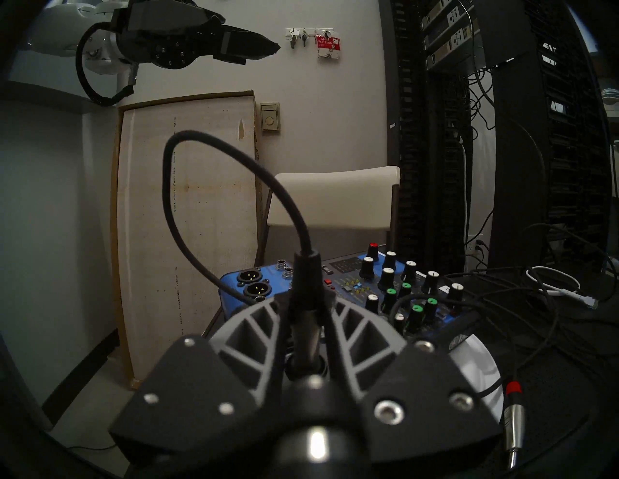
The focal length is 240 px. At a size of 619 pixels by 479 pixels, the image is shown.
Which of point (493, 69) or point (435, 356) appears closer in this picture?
point (435, 356)

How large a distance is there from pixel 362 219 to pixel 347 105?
593 mm

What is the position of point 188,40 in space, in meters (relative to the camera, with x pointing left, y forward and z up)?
(0.123, 0.209, 0.204)

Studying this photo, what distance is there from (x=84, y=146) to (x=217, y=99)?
0.68 m

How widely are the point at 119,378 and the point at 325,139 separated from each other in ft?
4.80

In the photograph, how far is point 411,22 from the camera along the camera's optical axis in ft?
2.71

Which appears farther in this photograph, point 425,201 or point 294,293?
point 425,201

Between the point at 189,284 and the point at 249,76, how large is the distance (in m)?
0.93

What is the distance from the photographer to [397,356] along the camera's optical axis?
70 millimetres

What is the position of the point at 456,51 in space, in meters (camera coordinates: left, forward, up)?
(-0.504, 0.649, 0.612)

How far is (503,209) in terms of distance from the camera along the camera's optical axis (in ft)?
1.44

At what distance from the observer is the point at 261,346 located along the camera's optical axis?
8.0cm

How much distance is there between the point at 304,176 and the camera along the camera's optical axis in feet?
2.88

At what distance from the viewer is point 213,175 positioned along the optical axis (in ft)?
3.01

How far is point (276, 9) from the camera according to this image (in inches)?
36.06

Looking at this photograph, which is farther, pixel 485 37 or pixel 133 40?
pixel 485 37

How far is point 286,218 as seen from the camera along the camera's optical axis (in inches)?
33.80

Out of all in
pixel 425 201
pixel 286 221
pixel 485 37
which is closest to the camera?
pixel 485 37

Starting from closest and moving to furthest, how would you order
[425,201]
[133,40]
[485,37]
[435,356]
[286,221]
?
[435,356] → [133,40] → [485,37] → [286,221] → [425,201]

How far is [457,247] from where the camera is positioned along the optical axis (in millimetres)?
1043

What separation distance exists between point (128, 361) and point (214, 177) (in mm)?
897

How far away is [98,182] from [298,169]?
3.242 ft

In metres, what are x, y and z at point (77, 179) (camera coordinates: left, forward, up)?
(1.019, 0.872, 0.244)
